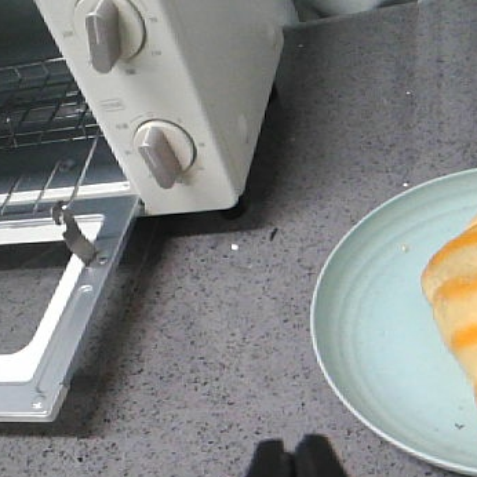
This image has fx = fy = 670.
The real width of the knob near [167, 150] is roughly 3 cm.
The distance from the camera to the knob near [167, 150] is 39 cm.
